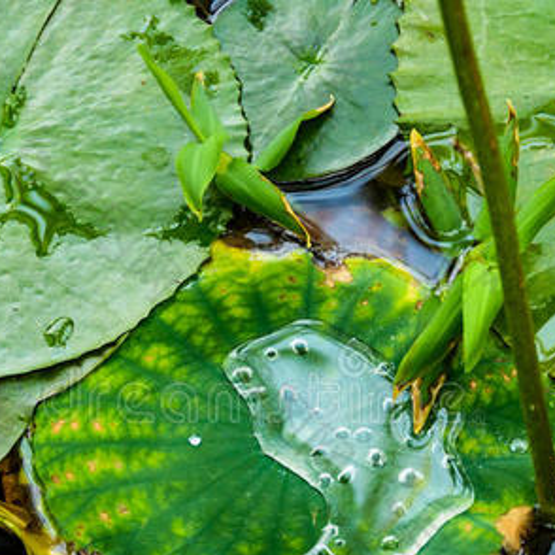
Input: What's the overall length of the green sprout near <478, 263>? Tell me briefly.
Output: I'd guess 12.3 centimetres.
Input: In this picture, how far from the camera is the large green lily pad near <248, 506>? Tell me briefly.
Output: Estimated at 54.0 centimetres.
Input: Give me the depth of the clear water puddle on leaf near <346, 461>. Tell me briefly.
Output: About 55.3 centimetres.
